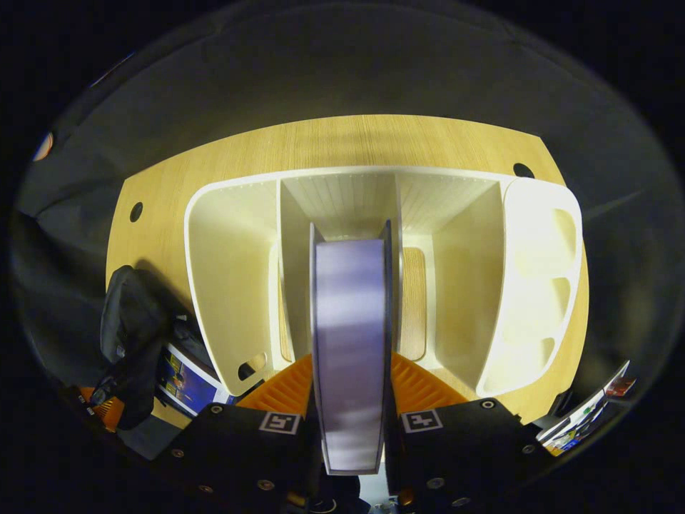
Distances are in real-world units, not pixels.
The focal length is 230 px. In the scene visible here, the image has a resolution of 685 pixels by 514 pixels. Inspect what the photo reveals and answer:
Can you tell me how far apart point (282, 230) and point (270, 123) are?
0.341m

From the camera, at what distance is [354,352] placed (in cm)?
10.1

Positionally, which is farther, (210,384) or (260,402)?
(210,384)

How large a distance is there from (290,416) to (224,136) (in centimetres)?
51.7

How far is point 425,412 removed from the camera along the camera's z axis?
0.208 feet

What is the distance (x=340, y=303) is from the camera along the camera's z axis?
0.346ft

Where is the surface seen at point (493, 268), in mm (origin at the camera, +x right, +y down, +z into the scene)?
(118, 10, 151)

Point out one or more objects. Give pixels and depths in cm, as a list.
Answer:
- bookshelf (466,276): 20.2 cm

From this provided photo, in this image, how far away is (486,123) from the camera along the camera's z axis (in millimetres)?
307

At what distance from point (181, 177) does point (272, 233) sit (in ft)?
1.093

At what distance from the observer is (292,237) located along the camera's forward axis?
169mm

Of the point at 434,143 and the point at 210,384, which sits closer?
the point at 210,384

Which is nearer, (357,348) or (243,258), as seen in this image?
(357,348)

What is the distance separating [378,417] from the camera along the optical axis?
3.67 inches

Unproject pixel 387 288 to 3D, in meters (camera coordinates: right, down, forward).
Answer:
(0.022, 0.017, 0.106)

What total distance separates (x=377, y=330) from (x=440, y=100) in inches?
15.66

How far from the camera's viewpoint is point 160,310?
26.8 centimetres

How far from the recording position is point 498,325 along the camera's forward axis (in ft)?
0.454
